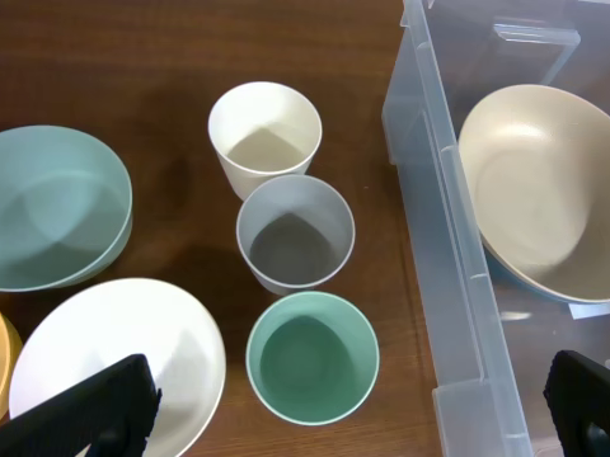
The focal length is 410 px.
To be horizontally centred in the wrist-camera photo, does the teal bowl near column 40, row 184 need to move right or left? right
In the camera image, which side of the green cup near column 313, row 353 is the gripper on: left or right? right
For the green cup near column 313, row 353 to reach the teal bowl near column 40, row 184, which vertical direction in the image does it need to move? up
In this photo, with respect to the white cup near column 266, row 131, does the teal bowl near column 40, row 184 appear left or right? left
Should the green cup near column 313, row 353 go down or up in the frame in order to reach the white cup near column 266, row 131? up
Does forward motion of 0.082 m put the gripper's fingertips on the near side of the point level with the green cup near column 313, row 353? Yes
